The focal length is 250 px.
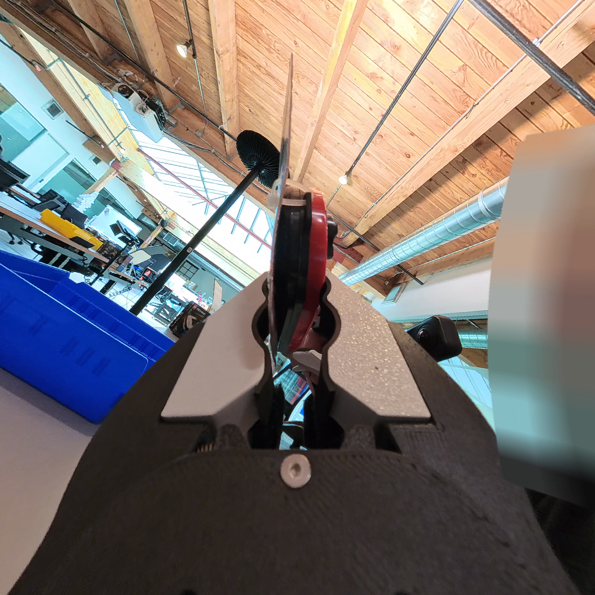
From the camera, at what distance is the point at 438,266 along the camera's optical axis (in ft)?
11.724

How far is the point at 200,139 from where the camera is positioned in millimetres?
4225

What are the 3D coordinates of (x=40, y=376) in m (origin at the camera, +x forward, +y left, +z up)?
(0.318, 0.327, -0.100)

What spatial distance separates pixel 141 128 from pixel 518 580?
5.239m

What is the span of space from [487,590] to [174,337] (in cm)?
188.5

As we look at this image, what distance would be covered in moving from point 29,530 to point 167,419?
25.2cm

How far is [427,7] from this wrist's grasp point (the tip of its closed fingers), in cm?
271.2

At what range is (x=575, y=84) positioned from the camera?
131.6cm

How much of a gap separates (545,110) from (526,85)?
427mm

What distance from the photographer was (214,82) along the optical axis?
3405 mm

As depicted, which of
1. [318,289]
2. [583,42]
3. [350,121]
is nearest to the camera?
[318,289]

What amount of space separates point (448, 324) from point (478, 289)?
2992mm

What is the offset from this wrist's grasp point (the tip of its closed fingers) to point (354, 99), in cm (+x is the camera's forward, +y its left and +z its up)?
(240.4, -58.2, 201.4)

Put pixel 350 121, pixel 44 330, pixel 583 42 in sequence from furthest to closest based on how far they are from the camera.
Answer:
pixel 350 121
pixel 583 42
pixel 44 330

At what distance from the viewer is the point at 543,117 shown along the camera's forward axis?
1854 mm

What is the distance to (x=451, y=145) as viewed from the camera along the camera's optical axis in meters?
2.118

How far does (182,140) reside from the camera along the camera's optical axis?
4087 millimetres

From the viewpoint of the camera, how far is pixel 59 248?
6.667 feet

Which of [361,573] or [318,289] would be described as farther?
[318,289]

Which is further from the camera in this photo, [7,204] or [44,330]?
[7,204]

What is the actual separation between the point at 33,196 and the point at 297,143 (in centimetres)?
418.0

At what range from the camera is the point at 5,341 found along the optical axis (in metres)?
0.313

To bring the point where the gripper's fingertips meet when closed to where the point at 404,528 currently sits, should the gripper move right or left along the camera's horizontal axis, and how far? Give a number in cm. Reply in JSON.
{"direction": "right", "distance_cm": 1.8}

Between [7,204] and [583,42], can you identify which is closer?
[583,42]

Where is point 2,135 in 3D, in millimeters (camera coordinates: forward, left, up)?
(4882, 5772, 3160)

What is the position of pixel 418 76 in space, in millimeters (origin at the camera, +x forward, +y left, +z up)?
(2087, -1014, 1851)

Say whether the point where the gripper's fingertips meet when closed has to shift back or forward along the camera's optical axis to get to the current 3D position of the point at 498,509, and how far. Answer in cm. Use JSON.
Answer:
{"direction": "back", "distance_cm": 10.4}
